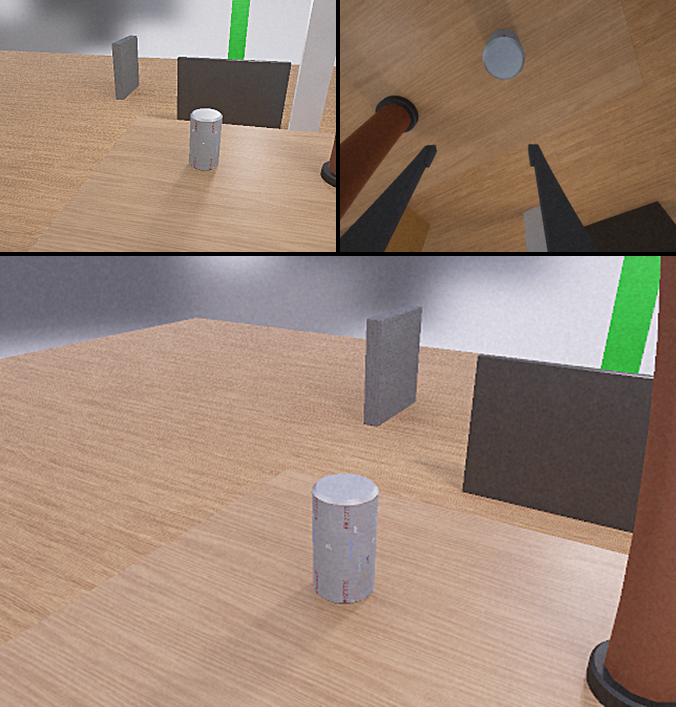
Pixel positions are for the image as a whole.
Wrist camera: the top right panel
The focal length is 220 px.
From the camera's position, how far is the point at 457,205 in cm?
178.9

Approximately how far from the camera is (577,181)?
1670 mm

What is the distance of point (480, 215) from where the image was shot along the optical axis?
1849 mm

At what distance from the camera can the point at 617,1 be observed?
40.2 cm

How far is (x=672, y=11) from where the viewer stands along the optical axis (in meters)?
1.096

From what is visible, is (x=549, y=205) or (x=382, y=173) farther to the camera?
(x=382, y=173)

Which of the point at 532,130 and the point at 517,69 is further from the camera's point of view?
the point at 532,130

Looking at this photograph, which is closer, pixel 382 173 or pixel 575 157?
pixel 382 173

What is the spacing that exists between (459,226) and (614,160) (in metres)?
1.413

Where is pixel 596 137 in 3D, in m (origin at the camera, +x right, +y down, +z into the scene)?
(0.601, 0.078, 1.470)

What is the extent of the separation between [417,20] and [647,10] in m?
1.178

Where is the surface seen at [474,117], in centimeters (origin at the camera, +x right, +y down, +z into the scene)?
(-8.1, -2.0, 52.0)

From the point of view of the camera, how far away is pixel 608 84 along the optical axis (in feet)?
1.581

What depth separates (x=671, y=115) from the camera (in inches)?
54.81

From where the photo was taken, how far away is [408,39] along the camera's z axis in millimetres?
431

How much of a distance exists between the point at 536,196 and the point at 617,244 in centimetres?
72.2

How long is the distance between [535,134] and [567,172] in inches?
46.67
